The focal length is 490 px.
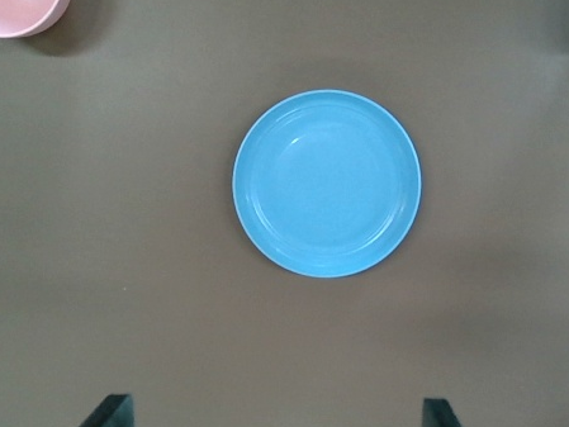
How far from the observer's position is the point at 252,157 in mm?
530

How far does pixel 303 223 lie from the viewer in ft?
1.780

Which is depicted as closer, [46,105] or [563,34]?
[563,34]

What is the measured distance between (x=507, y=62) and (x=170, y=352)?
0.497 meters

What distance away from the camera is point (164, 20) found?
0.529 metres

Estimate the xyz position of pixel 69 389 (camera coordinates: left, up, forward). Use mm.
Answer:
(262, -216, 605)

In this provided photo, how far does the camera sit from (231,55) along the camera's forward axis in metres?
0.528

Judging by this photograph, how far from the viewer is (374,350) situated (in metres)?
0.563

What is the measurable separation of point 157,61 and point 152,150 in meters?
0.094

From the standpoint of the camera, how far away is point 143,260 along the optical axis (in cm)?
57.1

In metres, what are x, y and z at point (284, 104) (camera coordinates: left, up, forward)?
(-0.001, 0.112, 0.513)

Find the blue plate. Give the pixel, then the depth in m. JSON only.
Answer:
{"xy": [326, 183], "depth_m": 0.534}

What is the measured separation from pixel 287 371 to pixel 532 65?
43.6 cm

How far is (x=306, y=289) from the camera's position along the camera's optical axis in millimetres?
559

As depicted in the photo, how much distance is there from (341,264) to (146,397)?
29.1 centimetres

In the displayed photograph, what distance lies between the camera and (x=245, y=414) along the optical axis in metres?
0.590

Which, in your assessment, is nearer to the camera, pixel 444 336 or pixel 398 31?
pixel 398 31

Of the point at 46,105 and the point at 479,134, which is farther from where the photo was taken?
the point at 46,105
